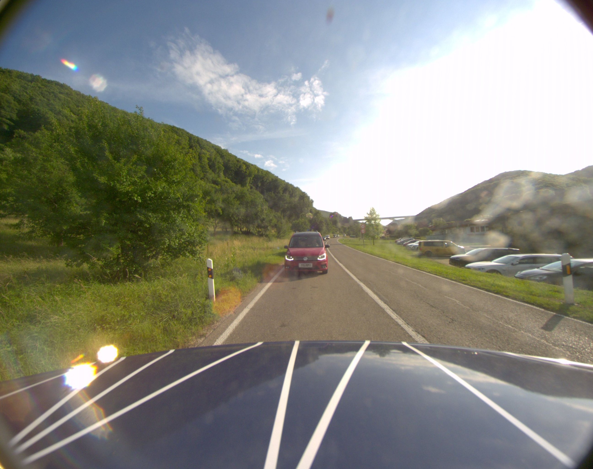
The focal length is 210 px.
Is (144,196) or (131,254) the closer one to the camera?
(144,196)

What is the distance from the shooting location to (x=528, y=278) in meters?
8.11

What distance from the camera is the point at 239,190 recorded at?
127 feet

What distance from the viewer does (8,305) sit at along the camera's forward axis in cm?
469

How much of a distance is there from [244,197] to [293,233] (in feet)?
83.6

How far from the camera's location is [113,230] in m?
7.16

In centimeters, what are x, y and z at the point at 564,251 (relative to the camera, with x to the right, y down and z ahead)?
(2597, 140, 2024)

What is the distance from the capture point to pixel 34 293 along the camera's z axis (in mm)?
5397

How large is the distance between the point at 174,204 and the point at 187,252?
2001 millimetres

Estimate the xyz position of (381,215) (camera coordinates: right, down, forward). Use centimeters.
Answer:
(1708, -433, 4271)

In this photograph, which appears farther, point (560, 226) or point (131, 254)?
point (560, 226)

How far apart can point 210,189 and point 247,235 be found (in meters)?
9.98

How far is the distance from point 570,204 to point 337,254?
2492 centimetres

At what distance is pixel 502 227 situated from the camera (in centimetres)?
3330

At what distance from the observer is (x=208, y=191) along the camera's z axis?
28985 millimetres

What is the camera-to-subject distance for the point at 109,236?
6750 mm

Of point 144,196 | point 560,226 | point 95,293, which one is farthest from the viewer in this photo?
point 560,226

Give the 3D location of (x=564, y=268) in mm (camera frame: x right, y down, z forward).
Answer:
(5681, 682, 4429)

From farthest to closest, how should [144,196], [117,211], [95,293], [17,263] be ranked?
[17,263], [117,211], [144,196], [95,293]

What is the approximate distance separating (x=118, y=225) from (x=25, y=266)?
6.91 metres

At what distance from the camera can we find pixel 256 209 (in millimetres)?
35347

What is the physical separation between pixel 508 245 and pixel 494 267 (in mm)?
26843
